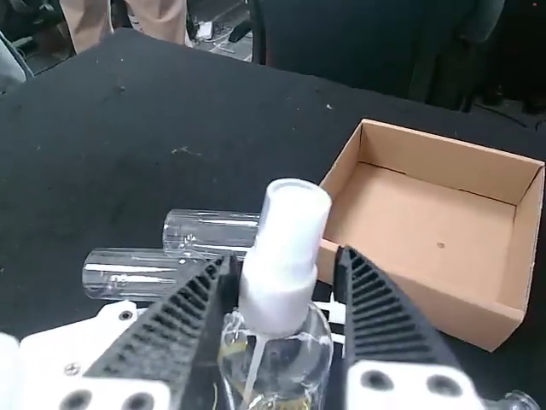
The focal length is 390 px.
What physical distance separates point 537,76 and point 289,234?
1424 mm

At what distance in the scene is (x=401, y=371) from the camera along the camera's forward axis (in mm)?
79

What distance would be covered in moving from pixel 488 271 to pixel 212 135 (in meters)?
0.31

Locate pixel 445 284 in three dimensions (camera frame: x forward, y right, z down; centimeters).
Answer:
(25.3, 11.6, 5.4)

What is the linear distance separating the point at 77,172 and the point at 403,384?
1.383 ft

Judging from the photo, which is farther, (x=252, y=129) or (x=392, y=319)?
(x=252, y=129)

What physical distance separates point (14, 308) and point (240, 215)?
202mm

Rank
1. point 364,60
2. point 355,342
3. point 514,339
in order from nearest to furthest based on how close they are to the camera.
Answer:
point 355,342, point 514,339, point 364,60

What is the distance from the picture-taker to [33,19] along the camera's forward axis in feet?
5.96

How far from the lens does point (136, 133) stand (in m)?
0.46

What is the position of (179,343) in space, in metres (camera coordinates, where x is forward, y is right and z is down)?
(0.092, -0.021, 0.034)

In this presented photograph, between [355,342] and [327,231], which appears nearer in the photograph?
[355,342]

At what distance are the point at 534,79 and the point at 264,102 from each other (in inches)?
45.03

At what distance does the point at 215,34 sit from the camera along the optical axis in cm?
201.0

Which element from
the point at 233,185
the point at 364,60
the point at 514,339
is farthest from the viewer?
the point at 364,60

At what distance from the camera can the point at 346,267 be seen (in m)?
0.12

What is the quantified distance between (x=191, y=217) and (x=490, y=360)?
0.26 metres

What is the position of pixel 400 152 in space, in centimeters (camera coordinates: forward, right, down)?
(36.1, 12.4, -4.6)

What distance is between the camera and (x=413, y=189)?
36.6 cm

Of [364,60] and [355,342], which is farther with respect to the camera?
[364,60]

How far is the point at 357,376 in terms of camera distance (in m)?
0.08

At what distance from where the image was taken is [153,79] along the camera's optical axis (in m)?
0.53

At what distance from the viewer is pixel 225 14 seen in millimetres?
2162
